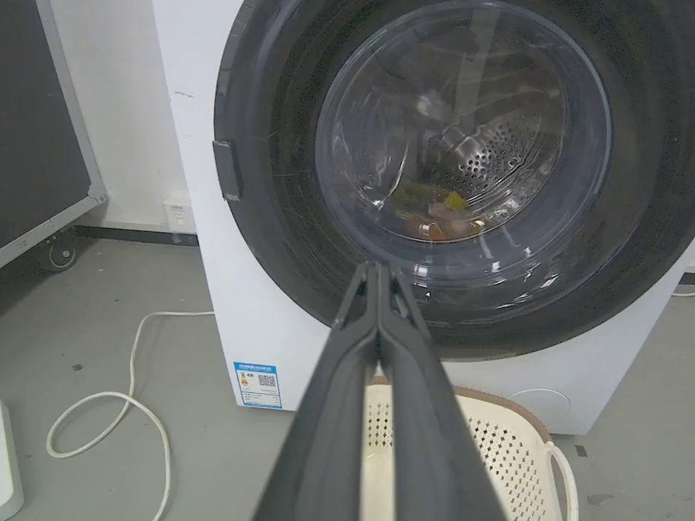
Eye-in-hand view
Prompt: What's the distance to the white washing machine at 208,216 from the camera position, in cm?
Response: The depth is 45.4 centimeters.

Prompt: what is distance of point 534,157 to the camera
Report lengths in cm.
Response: The camera is 38.7 centimeters from point 534,157.

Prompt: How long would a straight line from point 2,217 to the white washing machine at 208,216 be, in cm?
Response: 72.1 centimeters

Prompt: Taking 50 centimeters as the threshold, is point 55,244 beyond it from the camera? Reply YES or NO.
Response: YES.

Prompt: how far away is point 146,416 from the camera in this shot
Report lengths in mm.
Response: Around 682 millimeters.

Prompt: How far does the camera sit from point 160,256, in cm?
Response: 114.0 centimeters.

